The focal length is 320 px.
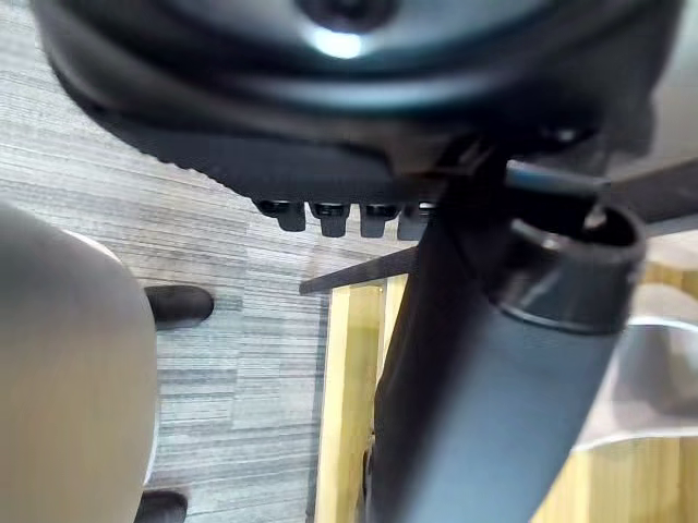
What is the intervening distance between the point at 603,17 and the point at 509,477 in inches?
2.12

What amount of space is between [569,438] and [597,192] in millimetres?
31

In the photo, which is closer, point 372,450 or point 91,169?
point 372,450

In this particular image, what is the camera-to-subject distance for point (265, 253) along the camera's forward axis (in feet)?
1.809

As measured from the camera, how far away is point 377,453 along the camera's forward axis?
5.7 cm

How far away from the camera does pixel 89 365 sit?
0.167 m

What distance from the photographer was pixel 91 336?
0.171 m

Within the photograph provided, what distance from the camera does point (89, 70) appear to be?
0.039m

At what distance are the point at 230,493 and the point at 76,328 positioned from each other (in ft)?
1.590

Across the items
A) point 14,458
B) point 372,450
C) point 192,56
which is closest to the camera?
point 192,56

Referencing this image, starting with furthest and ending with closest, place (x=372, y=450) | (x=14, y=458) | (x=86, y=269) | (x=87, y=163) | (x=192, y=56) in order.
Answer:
1. (x=87, y=163)
2. (x=86, y=269)
3. (x=14, y=458)
4. (x=372, y=450)
5. (x=192, y=56)

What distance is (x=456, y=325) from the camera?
0.041 m

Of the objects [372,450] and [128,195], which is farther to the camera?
[128,195]

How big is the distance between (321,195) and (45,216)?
565mm

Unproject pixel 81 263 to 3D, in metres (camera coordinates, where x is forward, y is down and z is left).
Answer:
(0.182, -0.008, 0.158)

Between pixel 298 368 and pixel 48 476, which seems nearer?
pixel 48 476

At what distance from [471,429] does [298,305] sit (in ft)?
1.791

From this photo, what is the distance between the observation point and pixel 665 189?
135 mm

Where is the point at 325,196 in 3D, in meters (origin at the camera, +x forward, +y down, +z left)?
(0.061, -0.015, 0.007)

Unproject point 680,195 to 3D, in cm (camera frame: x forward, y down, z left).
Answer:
(13.1, -3.4, -13.0)

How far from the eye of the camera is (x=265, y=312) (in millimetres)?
549

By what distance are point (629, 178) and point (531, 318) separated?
154 millimetres

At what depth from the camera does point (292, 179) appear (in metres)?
0.055
